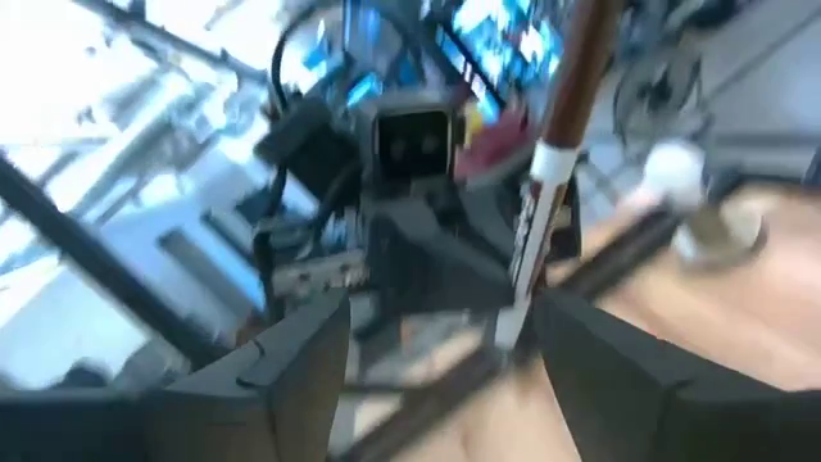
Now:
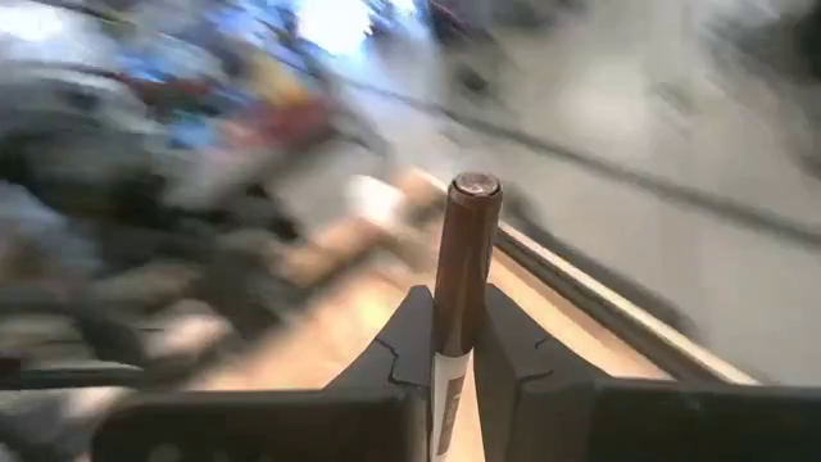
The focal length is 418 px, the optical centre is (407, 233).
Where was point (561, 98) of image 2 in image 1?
[799, 83]
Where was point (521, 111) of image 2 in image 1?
[739, 111]
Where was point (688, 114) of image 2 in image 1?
out of view
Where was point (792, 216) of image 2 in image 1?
out of view
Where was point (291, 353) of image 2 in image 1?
hidden
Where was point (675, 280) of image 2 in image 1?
out of view
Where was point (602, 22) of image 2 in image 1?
out of view
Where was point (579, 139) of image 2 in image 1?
out of view
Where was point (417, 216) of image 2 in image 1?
[714, 195]
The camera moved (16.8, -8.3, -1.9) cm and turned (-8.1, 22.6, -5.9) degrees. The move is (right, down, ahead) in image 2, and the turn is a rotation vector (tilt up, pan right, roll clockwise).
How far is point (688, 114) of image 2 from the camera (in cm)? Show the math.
Same point in image 1: out of view, so can't triangulate
Depth ≈ 202.0 cm
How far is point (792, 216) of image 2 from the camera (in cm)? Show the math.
Same point in image 1: out of view, so can't triangulate
Depth ≈ 138.7 cm
